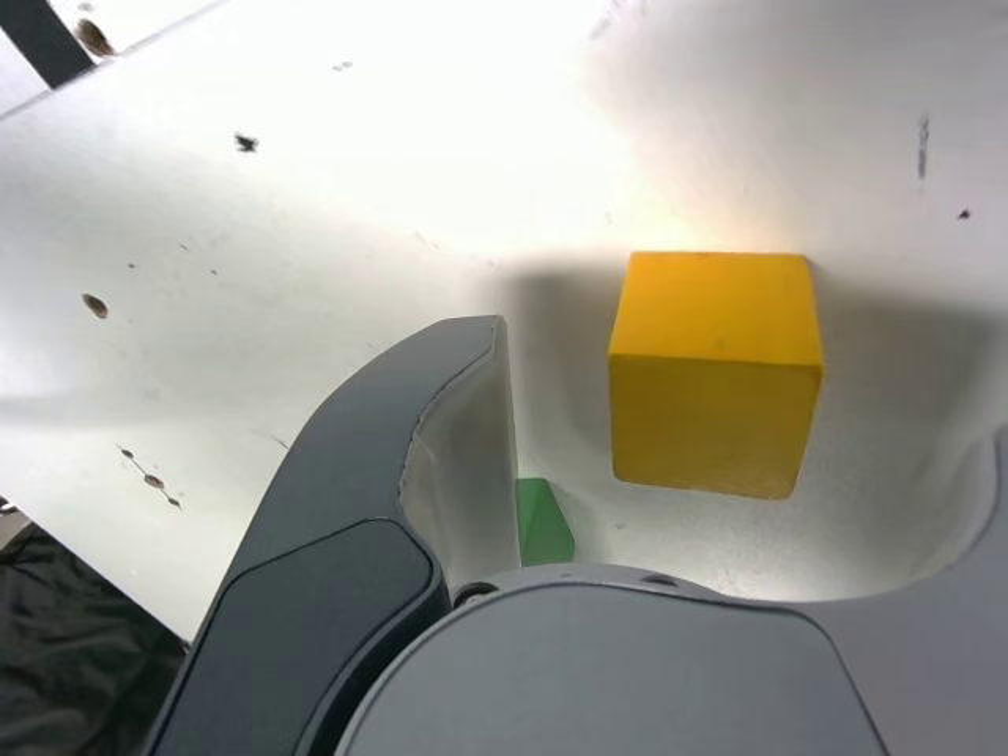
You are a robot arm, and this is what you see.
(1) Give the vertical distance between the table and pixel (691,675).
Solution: Its height is 11.1 cm.
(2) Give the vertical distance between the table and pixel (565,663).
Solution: It's 11.2 cm up.
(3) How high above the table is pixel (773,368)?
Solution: Its height is 4.7 cm.
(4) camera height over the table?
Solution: The camera is at 13.6 cm.
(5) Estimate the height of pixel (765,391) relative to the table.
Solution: Its height is 4.8 cm.
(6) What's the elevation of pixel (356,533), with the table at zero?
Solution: It's 10.0 cm up.
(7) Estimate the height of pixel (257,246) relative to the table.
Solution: It's 0.0 cm up.
